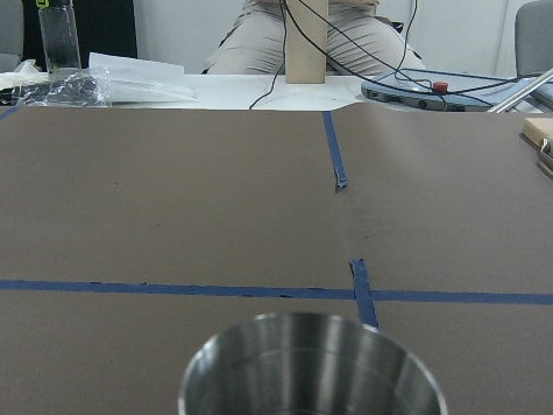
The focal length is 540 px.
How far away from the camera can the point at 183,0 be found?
2418 mm

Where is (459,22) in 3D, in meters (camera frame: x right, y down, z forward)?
(0.846, -0.855, 2.504)

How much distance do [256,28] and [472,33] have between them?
1410 millimetres

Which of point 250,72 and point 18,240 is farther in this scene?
point 250,72

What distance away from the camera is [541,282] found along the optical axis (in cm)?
34.2

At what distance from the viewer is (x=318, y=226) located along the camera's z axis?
15.97 inches

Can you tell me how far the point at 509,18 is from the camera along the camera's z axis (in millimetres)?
2484

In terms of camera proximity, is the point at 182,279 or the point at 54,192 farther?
the point at 54,192

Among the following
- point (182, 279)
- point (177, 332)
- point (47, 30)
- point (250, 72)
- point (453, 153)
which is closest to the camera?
point (177, 332)

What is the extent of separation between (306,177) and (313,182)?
11 mm

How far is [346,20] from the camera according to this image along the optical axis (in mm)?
1591

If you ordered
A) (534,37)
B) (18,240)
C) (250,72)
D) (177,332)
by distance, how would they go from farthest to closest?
(534,37) > (250,72) > (18,240) > (177,332)

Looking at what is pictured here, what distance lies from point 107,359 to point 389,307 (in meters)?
0.158

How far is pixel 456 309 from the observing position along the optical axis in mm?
318

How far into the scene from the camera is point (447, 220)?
0.417m

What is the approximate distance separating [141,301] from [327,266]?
12.1 centimetres

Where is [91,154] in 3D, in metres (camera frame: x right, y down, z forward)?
(-0.187, -0.054, 0.542)

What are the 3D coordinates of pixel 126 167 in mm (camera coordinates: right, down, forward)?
(-143, -38, 510)

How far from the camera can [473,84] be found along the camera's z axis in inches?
44.95

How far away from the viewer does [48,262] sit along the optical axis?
35.7 cm

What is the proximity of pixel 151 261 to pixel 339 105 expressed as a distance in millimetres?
813

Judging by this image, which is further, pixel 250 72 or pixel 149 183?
pixel 250 72

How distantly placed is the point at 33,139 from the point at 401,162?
0.390m
